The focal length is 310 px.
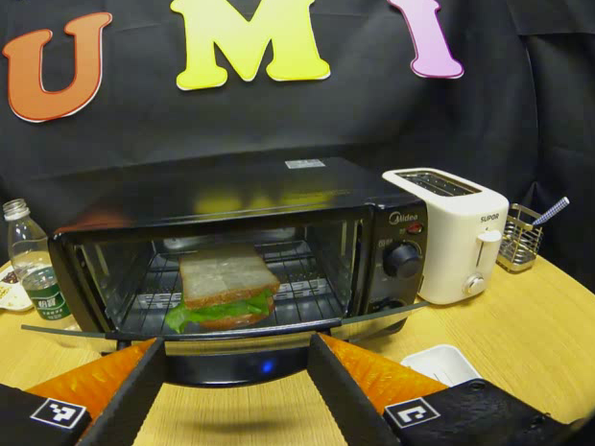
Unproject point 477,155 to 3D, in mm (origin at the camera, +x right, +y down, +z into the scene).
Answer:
(479, -187, 687)

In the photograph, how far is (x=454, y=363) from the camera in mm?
234

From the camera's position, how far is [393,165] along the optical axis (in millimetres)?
703

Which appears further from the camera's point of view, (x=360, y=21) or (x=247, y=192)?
(x=360, y=21)

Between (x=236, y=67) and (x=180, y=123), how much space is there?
181mm

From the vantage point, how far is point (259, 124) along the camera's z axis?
2.000 ft

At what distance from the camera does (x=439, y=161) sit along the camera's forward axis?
0.701m

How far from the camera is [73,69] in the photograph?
45.8 cm

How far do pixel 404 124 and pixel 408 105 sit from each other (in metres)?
0.052

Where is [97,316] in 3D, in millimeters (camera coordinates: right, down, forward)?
(-183, 104, 232)

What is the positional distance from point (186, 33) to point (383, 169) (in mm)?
565

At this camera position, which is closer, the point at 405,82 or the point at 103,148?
the point at 103,148

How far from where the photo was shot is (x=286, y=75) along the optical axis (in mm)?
588

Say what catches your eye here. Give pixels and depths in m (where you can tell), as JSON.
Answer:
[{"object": "round wooden table", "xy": [534, 329]}, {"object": "plastic bottle", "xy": [30, 257], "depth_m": 0.232}, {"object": "white toaster", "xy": [447, 233], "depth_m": 0.311}, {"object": "glass door", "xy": [68, 333]}, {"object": "sandwich", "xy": [223, 290], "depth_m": 0.263}, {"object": "small dish", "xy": [1, 295], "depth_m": 0.315}]

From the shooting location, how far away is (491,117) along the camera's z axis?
2.136ft

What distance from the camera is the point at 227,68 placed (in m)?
0.556

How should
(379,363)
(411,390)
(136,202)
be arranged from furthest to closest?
1. (136,202)
2. (379,363)
3. (411,390)

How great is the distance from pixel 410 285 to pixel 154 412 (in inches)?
10.84
